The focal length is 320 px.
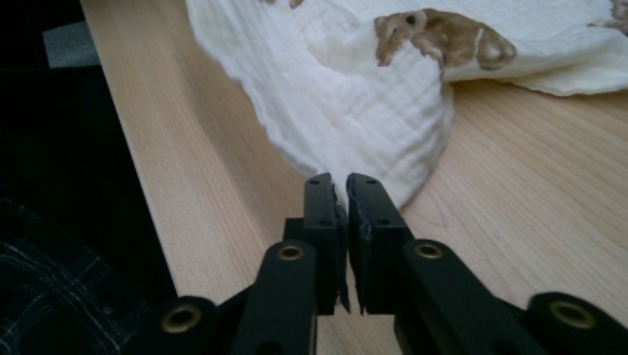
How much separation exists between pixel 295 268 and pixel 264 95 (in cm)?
12.7

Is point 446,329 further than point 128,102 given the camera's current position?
No

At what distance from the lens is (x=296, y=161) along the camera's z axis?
14.8cm

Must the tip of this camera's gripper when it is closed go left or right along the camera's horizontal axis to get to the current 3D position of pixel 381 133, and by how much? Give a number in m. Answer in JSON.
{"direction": "right", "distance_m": 0.023}

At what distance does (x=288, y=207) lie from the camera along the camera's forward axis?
6.34 inches

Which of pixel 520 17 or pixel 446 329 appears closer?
pixel 446 329

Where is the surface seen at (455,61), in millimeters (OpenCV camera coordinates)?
(76, -62, 172)

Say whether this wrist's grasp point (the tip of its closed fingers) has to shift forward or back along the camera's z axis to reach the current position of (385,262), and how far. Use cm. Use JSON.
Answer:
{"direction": "back", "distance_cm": 3.9}

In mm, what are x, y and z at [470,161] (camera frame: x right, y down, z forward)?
(80, -8, 165)

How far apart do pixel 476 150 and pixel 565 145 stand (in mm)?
44

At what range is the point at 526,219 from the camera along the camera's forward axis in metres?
0.15

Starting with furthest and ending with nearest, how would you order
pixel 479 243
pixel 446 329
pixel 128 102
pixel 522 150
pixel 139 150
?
1. pixel 128 102
2. pixel 139 150
3. pixel 522 150
4. pixel 479 243
5. pixel 446 329

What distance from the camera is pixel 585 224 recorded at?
14.2 cm

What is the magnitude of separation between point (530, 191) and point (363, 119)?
87 millimetres

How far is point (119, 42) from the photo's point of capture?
0.845 ft

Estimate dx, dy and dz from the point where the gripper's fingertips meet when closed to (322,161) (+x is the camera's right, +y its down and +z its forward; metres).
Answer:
(-0.005, -0.013, 0.030)

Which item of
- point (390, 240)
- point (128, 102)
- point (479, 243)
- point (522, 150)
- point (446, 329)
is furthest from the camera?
point (128, 102)

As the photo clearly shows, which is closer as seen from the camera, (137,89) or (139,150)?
(139,150)

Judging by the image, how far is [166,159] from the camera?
18.6 cm

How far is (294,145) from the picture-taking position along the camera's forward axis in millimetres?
152

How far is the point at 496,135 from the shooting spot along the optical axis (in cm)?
17.2

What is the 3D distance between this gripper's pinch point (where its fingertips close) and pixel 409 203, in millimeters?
56

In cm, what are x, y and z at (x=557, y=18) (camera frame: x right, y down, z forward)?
(16.4, -10.7, 21.5)

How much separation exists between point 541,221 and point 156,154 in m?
0.20

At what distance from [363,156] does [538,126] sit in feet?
0.34

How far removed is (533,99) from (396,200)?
0.11 meters

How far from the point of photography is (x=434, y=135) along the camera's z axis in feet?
0.51
